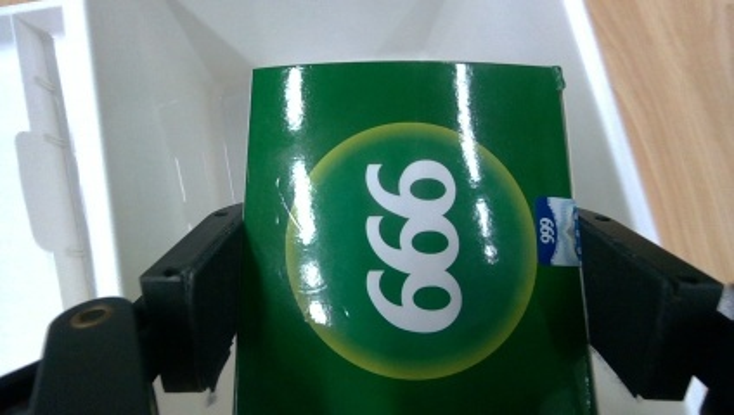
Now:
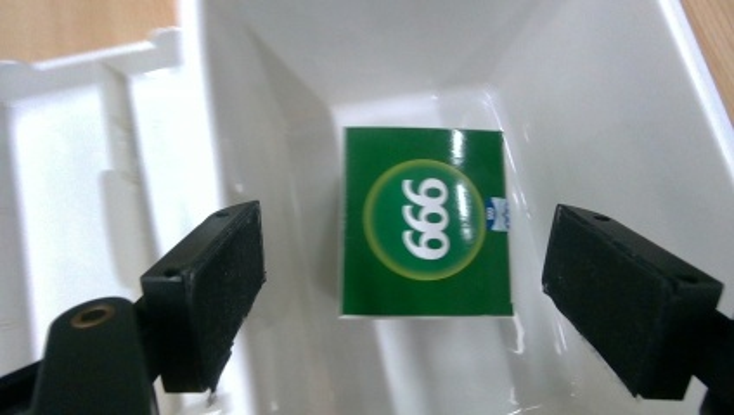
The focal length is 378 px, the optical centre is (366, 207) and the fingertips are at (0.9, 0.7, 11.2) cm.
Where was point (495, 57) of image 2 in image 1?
[428, 24]
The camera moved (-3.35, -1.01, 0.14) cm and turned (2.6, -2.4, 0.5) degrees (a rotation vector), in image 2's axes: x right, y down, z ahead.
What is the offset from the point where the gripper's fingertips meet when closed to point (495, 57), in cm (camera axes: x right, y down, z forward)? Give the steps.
Same point in image 1: (428, 24)
Lens distortion: small
With the camera's turn undone = (428, 24) rotated by (-2.6, 2.4, -0.5) degrees = (441, 43)
Parallax in x = 441 - 495 = -54 px
Pixels from centre = 441 - 366 = 75 px
Depth = (focal length * move right - pixels from centre * move ahead) / parallax = (378 * (-3.35) - 75 * 0.14) / (-54) = (-1266.3 - 10.5) / (-54) = -1276.8 / (-54) = 23.6 cm
Right of the camera = (x - centre x) * depth / focal length = (495 - 366) * 23.6 / 378 = 8.1 cm
Down from the camera = (y - centre y) * depth / focal length = (57 - 207) * 23.6 / 378 = -9.4 cm
Offset = (right, down, depth) - fingertips = (8.1, -9.4, 23.6) - (0.9, 0.7, 11.2) = (7.2, -10.1, 12.4) cm
Is that point where the fingertips would close? no
